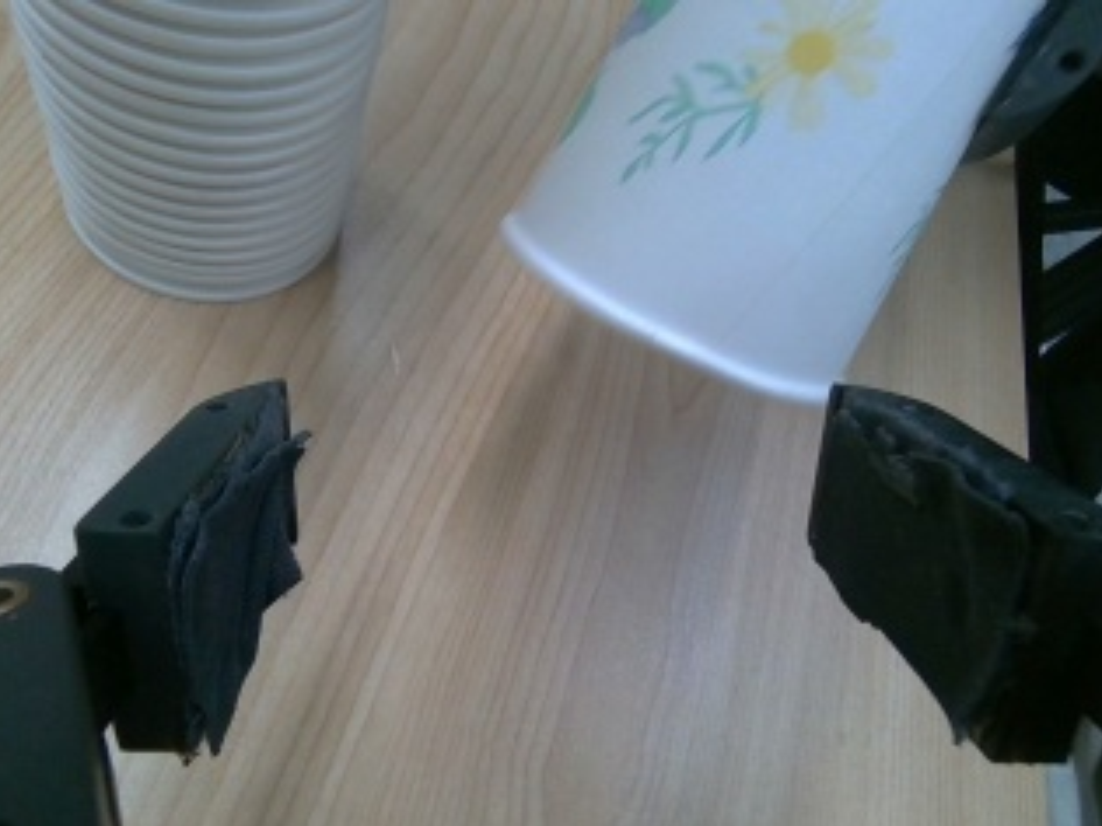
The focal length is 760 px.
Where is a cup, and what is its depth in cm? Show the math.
Position in the image: (722, 211)
Edge pixels: (615, 45), (924, 217)
Span in the image = √((924 - 615)² + (217 - 45)²) = 354 px
Actual span ≈ 5.5 cm
Depth = focal length · actual span / span in the image = 760 · 5.5 / 354 = 11.8 cm
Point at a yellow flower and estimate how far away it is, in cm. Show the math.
Position in the image: (827, 43)
Edge pixels: (753, 64), (869, 64)
Span in the image = 869 - 753 = 116 px
Actual span ≈ 1.6 cm
Depth = focal length · actual span / span in the image = 760 · 1.6 / 116 = 10.5 cm
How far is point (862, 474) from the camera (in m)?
0.090
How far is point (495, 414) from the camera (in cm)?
20.3
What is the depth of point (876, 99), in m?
0.107
